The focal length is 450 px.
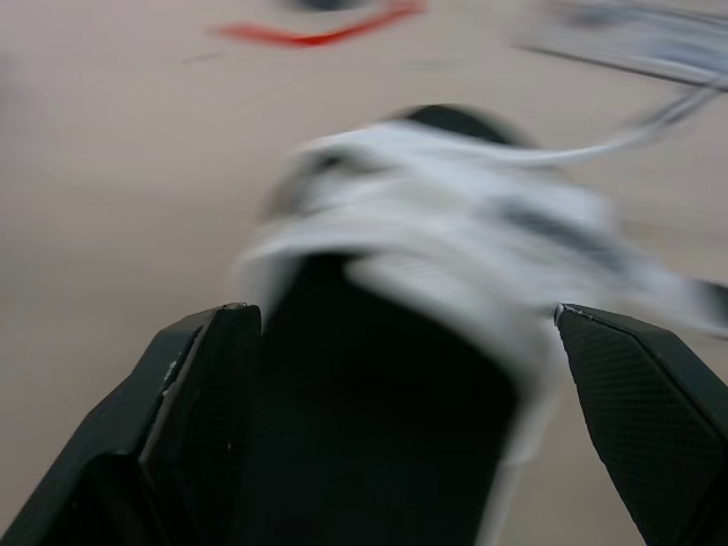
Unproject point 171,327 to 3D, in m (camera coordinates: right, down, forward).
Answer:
(-0.034, 0.009, 0.077)

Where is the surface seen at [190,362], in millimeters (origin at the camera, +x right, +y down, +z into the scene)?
(-26, 13, 67)

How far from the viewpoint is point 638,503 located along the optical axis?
2.83 inches

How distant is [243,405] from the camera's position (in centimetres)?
8.6

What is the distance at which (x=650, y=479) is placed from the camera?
2.74 inches

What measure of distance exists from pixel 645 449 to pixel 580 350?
0.025 metres

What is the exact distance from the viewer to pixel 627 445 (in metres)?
0.076

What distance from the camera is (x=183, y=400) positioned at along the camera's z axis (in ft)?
0.203

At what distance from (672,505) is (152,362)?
8.0 centimetres

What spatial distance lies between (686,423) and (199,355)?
7.1 centimetres

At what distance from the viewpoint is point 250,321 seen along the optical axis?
0.096 m

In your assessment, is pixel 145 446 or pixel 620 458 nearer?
pixel 145 446

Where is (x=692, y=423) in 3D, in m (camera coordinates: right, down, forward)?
(0.045, 0.020, 0.061)

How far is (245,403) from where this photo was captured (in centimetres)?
8.7

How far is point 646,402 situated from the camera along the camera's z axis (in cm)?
7.1

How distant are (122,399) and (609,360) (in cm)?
8.0

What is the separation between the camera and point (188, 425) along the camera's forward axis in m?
0.061

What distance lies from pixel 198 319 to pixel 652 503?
80 millimetres

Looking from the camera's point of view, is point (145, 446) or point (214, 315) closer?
point (145, 446)
